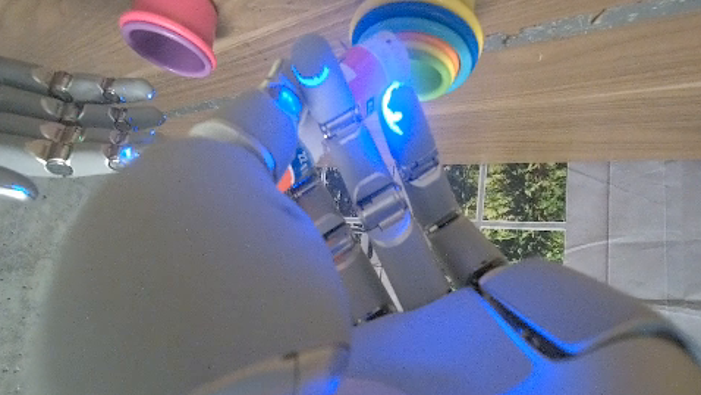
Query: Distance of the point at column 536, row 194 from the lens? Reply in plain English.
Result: The estimated depth of the point at column 536, row 194 from the camera is 0.453 metres.
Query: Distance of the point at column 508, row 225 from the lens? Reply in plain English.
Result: The estimated depth of the point at column 508, row 225 from the camera is 0.463 metres.
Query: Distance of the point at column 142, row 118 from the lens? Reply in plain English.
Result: The estimated depth of the point at column 142, row 118 from the camera is 0.254 metres.
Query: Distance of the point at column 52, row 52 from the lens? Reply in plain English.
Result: The estimated depth of the point at column 52, row 52 from the camera is 0.448 metres.
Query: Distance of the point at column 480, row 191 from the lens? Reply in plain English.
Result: The estimated depth of the point at column 480, row 191 from the camera is 0.498 metres.
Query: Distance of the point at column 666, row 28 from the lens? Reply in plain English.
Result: The estimated depth of the point at column 666, row 28 from the camera is 0.219 metres.
